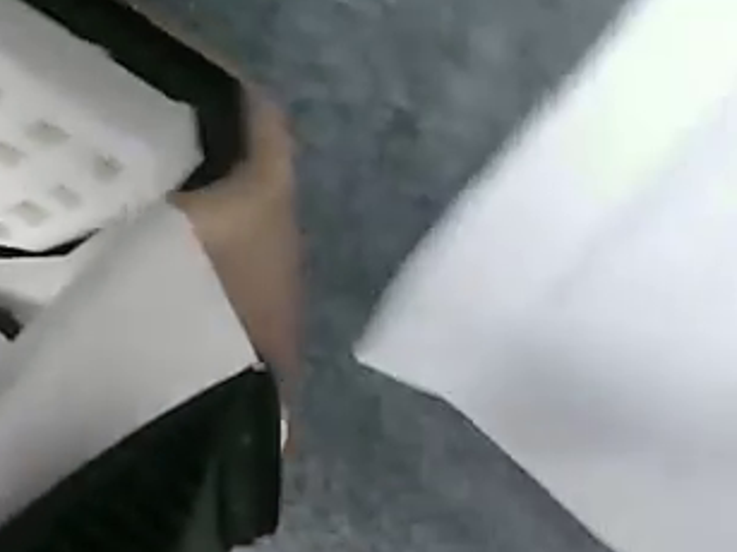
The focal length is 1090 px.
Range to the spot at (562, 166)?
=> Approximately 15.8 centimeters.
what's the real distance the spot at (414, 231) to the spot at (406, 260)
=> Approximately 0.6 centimeters.
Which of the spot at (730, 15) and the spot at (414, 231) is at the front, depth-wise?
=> The spot at (730, 15).
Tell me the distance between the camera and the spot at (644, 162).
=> Approximately 15.5 centimeters.
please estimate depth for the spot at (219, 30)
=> Approximately 16.5 centimeters.
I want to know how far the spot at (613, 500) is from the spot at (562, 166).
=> Approximately 6.3 centimeters.
